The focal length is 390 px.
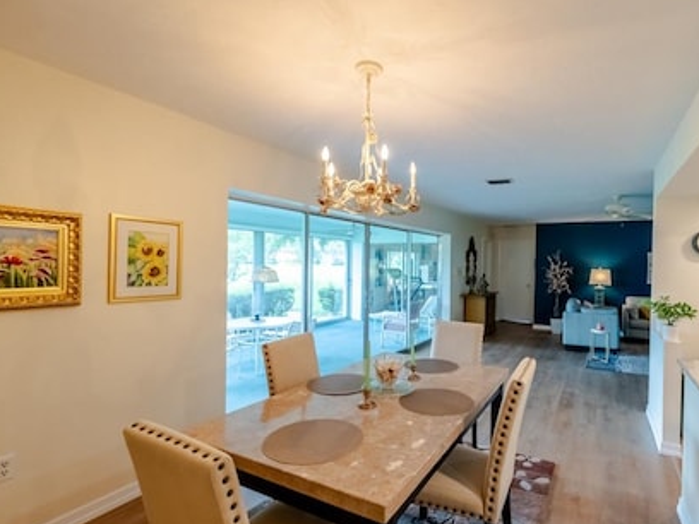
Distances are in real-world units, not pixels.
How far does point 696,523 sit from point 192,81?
3415 millimetres

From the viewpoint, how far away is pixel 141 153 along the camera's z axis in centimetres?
257

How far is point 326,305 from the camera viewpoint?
176 inches

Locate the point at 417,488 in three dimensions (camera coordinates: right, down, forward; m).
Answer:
(0.25, 0.78, 1.31)

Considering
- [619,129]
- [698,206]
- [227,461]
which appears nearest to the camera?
[227,461]

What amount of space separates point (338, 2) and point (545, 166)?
2709 millimetres

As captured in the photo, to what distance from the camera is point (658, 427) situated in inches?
108

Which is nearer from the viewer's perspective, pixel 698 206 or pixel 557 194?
pixel 698 206

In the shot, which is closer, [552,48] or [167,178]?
[552,48]

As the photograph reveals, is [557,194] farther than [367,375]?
Yes

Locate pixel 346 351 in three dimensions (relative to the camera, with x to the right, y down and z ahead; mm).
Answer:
(37, 1101, 4813)

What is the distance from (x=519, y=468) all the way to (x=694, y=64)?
262cm

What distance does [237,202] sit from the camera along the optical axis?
11.2 ft

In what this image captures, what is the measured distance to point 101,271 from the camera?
2.45 metres

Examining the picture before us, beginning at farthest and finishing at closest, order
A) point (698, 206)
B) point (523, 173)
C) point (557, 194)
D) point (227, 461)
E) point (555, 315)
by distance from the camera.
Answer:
point (555, 315) → point (557, 194) → point (523, 173) → point (698, 206) → point (227, 461)

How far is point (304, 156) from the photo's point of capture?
358 cm

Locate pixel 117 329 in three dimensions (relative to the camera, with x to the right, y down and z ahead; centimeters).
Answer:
(-127, 39, 250)

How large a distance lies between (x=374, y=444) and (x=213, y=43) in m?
1.78

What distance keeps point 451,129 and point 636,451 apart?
2.83m

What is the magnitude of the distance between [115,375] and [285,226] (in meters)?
1.86

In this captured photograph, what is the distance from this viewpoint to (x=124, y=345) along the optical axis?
2522 mm

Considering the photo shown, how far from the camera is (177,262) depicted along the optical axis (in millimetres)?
2761

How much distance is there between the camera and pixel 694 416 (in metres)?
1.83
